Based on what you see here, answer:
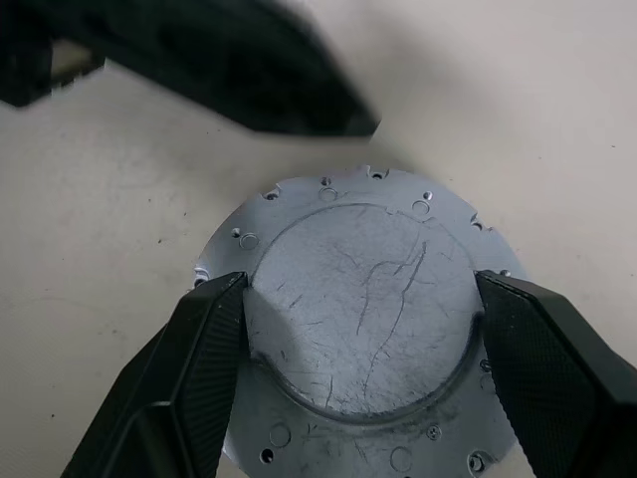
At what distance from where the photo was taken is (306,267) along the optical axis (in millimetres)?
99

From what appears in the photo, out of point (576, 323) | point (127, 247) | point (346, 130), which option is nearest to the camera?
point (576, 323)

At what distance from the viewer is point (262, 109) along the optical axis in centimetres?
8.5

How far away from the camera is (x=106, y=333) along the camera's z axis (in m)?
0.128

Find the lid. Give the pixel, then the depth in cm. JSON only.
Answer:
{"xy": [363, 298], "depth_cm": 9.5}

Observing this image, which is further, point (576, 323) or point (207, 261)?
point (207, 261)

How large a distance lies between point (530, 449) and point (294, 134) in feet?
0.263

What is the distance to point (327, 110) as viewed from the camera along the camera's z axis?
0.089 m

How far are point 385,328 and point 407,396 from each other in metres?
0.016

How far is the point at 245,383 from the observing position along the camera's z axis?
0.088 meters

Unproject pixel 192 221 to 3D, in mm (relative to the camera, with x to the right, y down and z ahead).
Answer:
(-45, -6, 146)

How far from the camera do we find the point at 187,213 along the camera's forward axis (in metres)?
0.147

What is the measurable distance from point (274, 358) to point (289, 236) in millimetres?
31

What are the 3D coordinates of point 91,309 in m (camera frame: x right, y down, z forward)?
(-0.075, 0.024, 0.132)

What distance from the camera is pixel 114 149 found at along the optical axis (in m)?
0.157

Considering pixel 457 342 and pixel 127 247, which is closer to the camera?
pixel 457 342

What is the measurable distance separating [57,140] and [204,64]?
0.388 ft

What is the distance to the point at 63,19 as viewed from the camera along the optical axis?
0.074 metres
